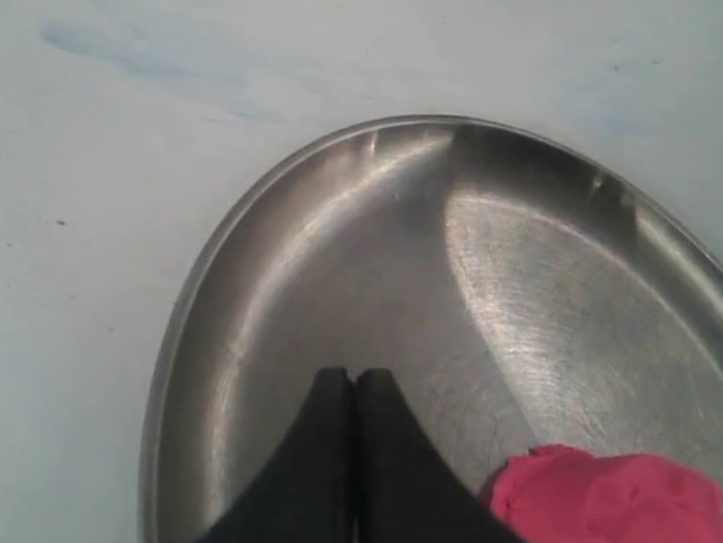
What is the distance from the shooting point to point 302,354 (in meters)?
0.20

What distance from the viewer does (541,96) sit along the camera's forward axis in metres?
0.33

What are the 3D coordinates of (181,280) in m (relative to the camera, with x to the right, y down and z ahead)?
(-0.051, 0.002, 0.198)

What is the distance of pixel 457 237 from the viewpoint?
0.823ft

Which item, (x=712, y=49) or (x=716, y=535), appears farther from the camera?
(x=712, y=49)

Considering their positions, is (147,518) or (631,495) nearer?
(147,518)

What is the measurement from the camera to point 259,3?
0.895 feet

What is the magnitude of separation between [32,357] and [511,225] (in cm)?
17.1

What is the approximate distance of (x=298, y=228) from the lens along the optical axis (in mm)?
214

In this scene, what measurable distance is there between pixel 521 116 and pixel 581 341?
0.370 feet

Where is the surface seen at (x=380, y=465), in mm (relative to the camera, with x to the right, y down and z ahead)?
(2, 23, 86)

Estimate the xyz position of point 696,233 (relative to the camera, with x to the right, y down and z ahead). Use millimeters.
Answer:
(154, -18, 328)

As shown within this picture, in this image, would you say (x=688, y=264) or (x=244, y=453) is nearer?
(x=244, y=453)

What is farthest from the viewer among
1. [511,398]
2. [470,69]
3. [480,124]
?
[470,69]

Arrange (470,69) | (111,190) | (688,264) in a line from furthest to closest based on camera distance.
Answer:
(470,69)
(688,264)
(111,190)

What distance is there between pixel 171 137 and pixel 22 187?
0.05m

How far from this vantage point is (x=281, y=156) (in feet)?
0.78

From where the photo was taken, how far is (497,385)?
227 millimetres

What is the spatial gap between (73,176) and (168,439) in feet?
0.28

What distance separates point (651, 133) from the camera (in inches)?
14.07

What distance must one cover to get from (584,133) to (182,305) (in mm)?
227

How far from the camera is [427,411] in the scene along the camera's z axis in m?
0.21
